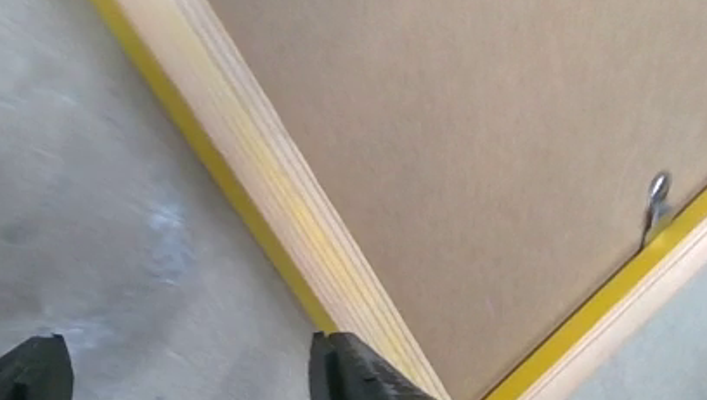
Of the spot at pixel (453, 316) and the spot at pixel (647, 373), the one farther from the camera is the spot at pixel (647, 373).
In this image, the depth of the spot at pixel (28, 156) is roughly 14.3 centimeters.
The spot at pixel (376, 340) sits 18.8 centimeters from the camera.
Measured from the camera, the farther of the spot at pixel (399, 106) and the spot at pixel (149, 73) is the spot at pixel (399, 106).
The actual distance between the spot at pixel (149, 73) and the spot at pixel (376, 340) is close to 8.6 centimeters.
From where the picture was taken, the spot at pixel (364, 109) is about 18.3 centimeters away.
